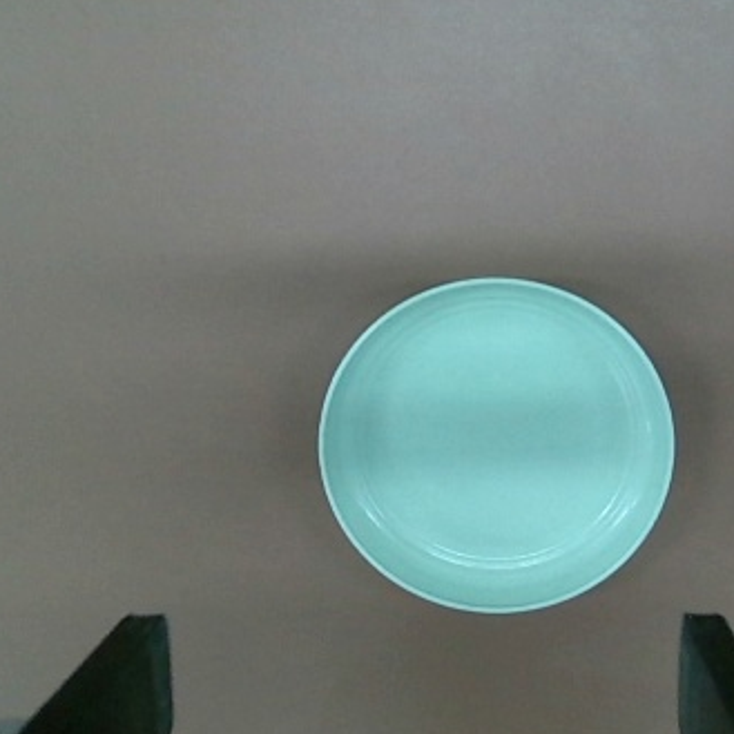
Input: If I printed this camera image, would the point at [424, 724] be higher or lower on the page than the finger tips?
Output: In the camera image, the point at [424, 724] appears lower than the finger tips.
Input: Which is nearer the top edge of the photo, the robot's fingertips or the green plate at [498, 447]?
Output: The green plate at [498, 447] is closer to the top edge than the robot's fingertips.
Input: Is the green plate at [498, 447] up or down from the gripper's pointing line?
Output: It's down in the gripper's frame.
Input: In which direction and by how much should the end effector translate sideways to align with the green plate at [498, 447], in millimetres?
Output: 19mm to the right or so.
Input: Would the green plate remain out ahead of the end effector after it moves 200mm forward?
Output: yes
